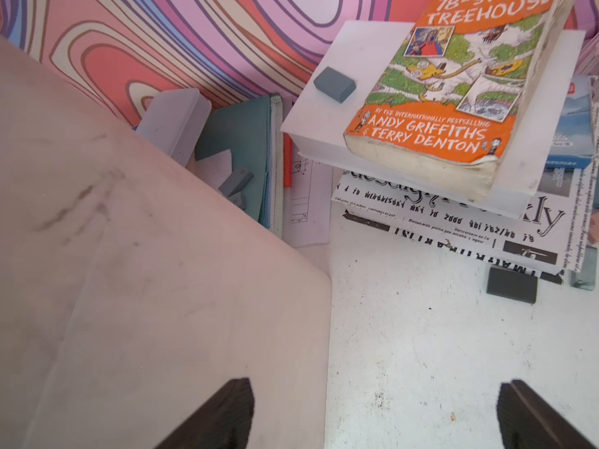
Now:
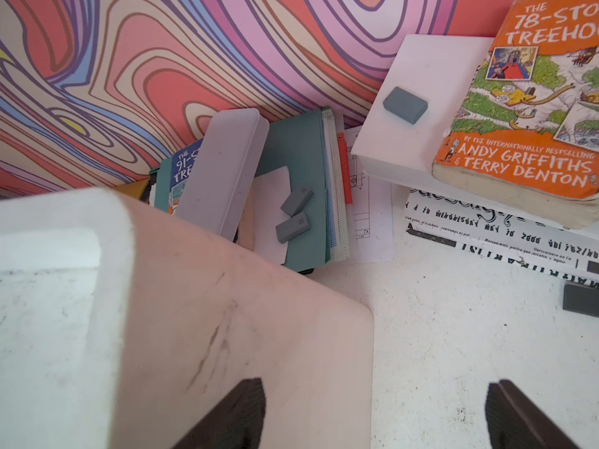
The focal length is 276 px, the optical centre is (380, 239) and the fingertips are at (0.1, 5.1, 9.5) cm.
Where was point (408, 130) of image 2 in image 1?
[335, 108]
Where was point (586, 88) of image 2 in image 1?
[491, 63]
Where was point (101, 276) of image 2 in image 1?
out of view
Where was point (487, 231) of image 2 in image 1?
[412, 211]
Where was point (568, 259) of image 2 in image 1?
[486, 239]
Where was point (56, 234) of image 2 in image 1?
out of view
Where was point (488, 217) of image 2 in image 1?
[414, 198]
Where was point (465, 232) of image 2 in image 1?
[390, 212]
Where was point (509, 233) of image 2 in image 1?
[433, 213]
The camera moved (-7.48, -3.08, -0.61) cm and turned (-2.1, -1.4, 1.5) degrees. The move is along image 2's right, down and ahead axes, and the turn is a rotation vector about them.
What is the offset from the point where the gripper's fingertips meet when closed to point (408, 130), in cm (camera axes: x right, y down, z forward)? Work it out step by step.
Same point in image 1: (335, 108)
Lens distortion: small
Without the rotation = (335, 108) rotated by (2.1, 1.4, -1.5) degrees = (338, 97)
Shift in x = 338 - 408 = -70 px
Pixels from centre = 338 - 380 = -42 px
Depth = (focal length * move right - pixels from centre * move ahead) / shift = (276 * (-7.48) - (-42) * (-0.61)) / (-70) = (-2064.48 - 25.62) / (-70) = -2090.1 / (-70) = 29.9 cm
Right of the camera ~ 3.1 cm
Down from the camera ~ -11.0 cm
From the fingertips = (right, down, depth) - fingertips = (3.1, -11.0, 29.9) - (0.1, 5.1, 9.5) = (3.0, -16.1, 20.4) cm
Between the fingers? no
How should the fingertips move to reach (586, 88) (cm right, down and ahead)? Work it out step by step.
Same point in image 1: (491, 63)
Lens distortion: small
Without the rotation = (491, 63) rotated by (2.1, 1.4, -1.5) degrees = (497, 43)
Shift in x = 497 - 586 = -89 px
Pixels from centre = 497 - 380 = 117 px
Depth = (focal length * move right - pixels from centre * move ahead) / shift = (276 * (-7.48) - 117 * (-0.61)) / (-89) = (-2064.48 - (-71.37)) / (-89) = -1993.11 / (-89) = 22.4 cm
Right of the camera ~ 16.8 cm
Down from the camera ~ -11.5 cm
From the fingertips = (right, down, depth) - fingertips = (16.8, -11.5, 22.4) - (0.1, 5.1, 9.5) = (16.7, -16.6, 12.9) cm
Between the fingers? no
